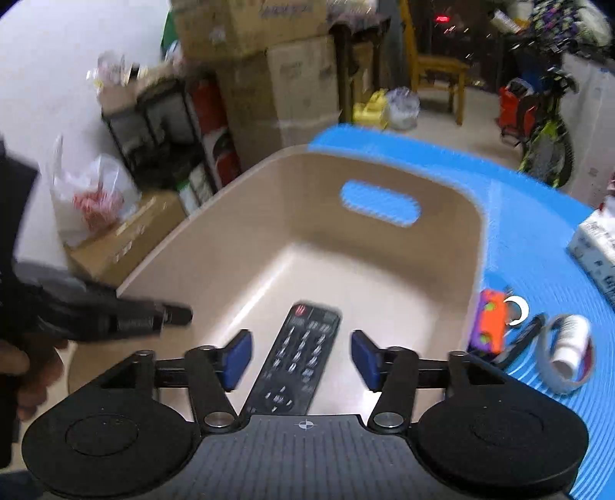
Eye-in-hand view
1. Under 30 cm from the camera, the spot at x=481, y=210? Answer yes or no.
Yes
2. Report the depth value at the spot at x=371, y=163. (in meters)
About 0.242 m.
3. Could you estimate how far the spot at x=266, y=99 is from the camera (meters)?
About 0.774 m from the camera.
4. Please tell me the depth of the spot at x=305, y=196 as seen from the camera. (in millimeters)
It's about 296 mm away.
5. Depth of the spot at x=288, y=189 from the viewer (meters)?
Its depth is about 0.286 m.
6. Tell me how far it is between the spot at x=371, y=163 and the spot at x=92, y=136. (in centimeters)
The distance is about 112.1 cm.
